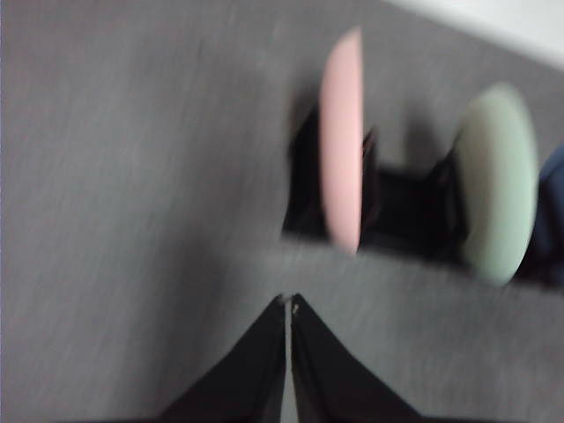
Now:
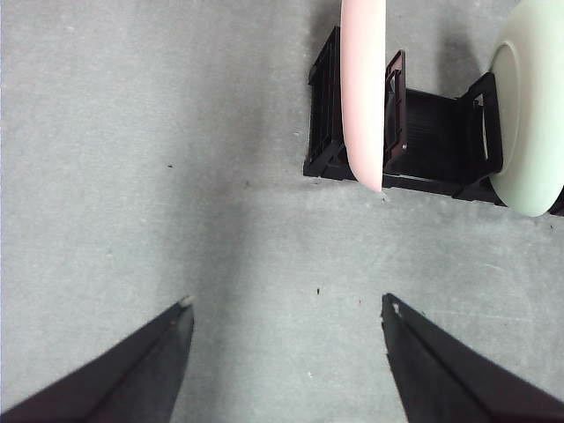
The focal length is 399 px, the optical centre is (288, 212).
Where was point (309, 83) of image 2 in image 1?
[290, 152]
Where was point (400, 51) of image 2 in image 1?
[374, 127]
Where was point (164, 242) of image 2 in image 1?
[140, 296]
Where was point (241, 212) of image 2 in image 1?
[220, 269]
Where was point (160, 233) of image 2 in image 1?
[138, 287]
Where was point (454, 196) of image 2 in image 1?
[424, 263]
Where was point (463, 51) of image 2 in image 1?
[427, 133]
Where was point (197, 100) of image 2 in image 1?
[185, 162]
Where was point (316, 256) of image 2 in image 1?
hidden
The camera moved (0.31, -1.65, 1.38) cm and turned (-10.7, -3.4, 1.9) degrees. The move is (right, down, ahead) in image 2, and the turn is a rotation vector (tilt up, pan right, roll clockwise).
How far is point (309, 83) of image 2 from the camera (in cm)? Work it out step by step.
Same point in image 1: (290, 152)
Lens distortion: small
Corrected for the turn = (290, 152) rotated by (10.7, 3.4, -1.9) degrees = (311, 72)
Parallax in y = 72 − 83 = -11 px
Pixels from centre = 72 − 212 = -140 px
Depth = (focal length × move down − pixels from centre × move ahead) / parallax = (399 × (-1.65) − (-140) × 1.38) / (-11) = (-658.35 − (-193.2)) / (-11) = -465.15 / (-11) = 42.3 cm
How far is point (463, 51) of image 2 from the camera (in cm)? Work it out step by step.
Same point in image 1: (427, 133)
Lens distortion: small
Corrected for the turn = (427, 133) rotated by (10.7, 3.4, -1.9) degrees = (459, 43)
Parallax in y = 43 − 51 = -8 px, too small to triangulate
Estimated depth ≈ 50.2 cm
